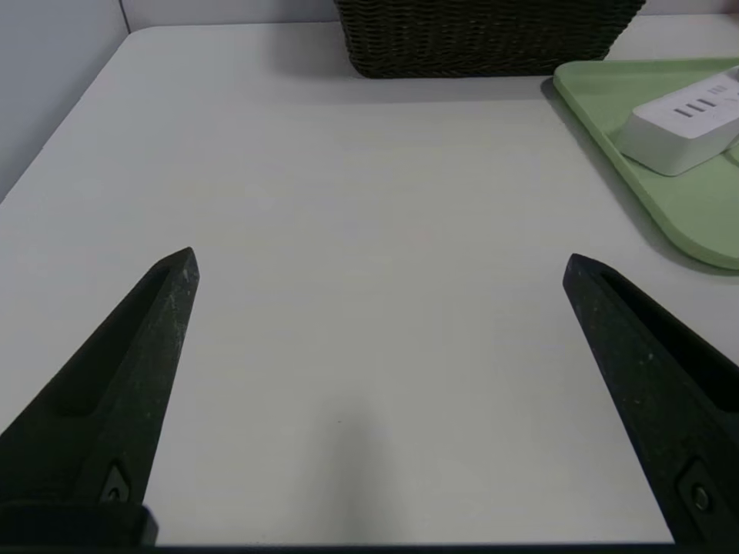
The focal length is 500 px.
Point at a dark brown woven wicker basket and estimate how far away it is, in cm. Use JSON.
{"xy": [413, 37], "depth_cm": 42.4}
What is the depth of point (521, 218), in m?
0.31
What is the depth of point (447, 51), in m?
0.44
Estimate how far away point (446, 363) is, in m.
0.23
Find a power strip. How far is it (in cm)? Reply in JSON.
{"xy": [690, 124], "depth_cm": 32.4}
